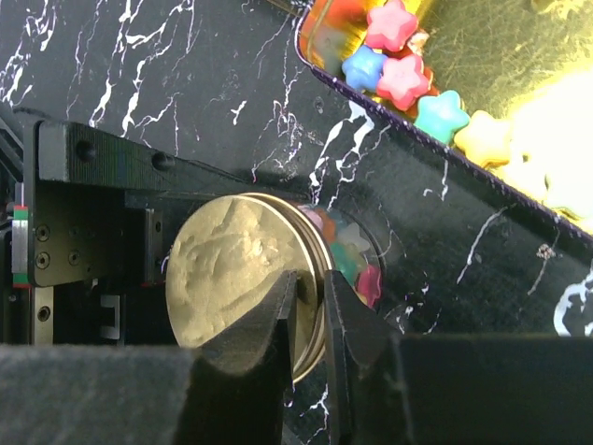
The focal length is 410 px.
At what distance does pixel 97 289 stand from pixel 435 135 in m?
0.17

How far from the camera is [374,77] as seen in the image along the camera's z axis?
18.7 centimetres

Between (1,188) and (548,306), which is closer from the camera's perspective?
(548,306)

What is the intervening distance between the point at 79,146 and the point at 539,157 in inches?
7.05

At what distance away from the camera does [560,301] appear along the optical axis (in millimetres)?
161

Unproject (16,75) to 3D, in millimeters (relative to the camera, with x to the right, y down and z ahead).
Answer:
(-265, -139, 394)

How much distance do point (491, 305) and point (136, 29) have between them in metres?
0.30

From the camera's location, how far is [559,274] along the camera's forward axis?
0.529 feet

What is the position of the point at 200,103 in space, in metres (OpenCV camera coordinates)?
(-0.062, -0.078, 0.268)

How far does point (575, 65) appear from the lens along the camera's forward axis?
0.510 ft

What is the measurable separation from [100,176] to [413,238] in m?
0.14

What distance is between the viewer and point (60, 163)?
14.4 centimetres

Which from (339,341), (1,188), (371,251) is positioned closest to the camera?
(339,341)

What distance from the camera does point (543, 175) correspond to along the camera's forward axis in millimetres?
161

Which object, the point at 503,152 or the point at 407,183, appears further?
the point at 407,183

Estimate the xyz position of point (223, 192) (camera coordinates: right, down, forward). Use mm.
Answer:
(-34, -14, 190)

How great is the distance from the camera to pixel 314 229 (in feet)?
0.52

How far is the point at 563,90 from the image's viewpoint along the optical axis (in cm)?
15.8

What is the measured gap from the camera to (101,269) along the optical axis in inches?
6.93

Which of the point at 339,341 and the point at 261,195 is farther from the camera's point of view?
the point at 261,195

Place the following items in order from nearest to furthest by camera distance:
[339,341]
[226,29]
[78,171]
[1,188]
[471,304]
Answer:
[339,341]
[78,171]
[471,304]
[226,29]
[1,188]

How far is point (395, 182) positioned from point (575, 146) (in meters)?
0.08

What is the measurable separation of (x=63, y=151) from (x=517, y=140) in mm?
176
